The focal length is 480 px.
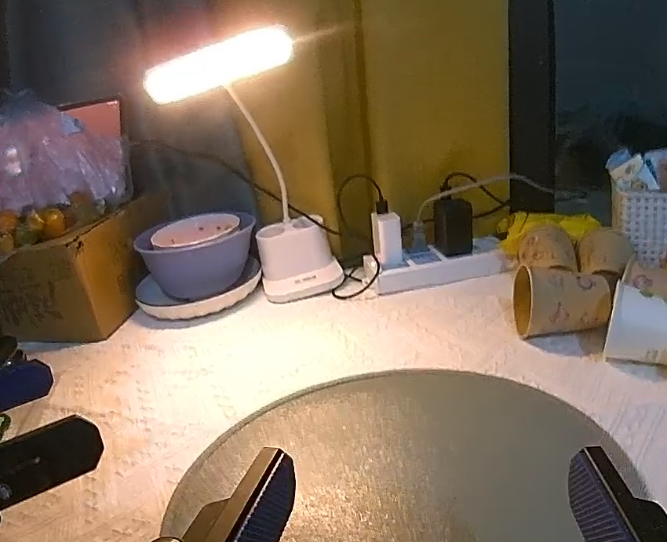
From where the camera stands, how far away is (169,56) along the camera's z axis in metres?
0.60

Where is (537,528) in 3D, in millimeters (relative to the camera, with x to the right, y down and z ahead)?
(114, 149, 232)

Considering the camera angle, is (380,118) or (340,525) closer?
(340,525)

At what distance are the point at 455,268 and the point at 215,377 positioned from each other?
31.5cm

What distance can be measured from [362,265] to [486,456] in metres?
0.38

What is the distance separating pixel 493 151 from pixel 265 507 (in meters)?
0.57

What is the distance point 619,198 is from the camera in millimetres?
485

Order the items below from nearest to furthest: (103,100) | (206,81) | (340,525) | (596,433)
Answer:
(340,525) < (596,433) < (206,81) < (103,100)

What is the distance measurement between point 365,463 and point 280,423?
8.6 centimetres

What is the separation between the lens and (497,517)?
9.71 inches

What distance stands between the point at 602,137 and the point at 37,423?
801 mm

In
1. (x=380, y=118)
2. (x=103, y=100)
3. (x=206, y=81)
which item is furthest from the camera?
(x=103, y=100)

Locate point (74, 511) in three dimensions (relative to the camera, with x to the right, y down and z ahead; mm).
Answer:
(-208, 170, 298)

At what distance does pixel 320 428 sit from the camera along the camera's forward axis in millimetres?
359

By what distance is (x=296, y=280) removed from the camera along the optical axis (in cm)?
61.8

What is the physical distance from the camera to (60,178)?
57.8 centimetres

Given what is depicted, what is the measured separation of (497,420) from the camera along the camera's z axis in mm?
331

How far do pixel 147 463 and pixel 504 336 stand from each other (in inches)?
13.66

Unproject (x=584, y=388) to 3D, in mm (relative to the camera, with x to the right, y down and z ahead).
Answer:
(203, 95, 347)

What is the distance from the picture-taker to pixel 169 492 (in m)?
0.31

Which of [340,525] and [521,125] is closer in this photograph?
[340,525]

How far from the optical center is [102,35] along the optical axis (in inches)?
24.04

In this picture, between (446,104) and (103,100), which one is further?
(103,100)
